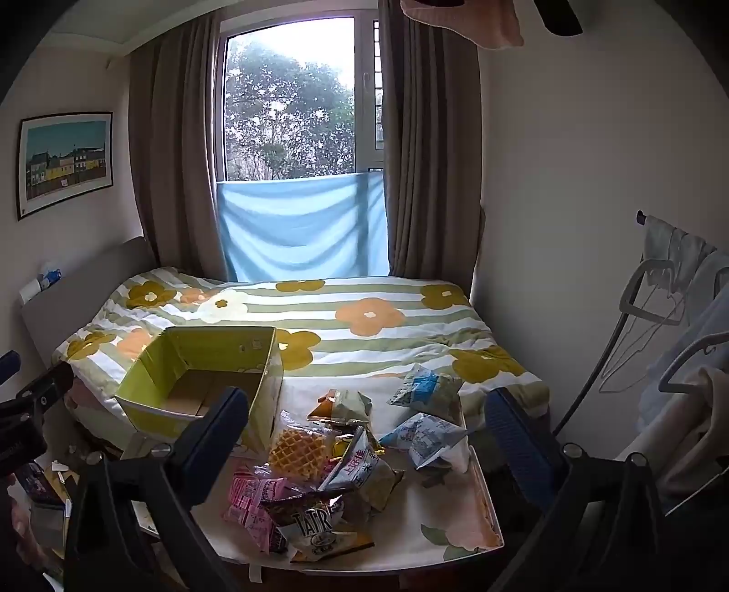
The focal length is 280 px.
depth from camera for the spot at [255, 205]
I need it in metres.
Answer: 1.575
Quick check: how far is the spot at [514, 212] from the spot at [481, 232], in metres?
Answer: 0.361
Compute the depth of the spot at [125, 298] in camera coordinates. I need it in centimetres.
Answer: 111.9
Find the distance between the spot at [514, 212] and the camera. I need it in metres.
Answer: 1.048
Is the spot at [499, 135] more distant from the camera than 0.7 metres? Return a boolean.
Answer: true
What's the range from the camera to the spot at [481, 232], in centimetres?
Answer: 140.9
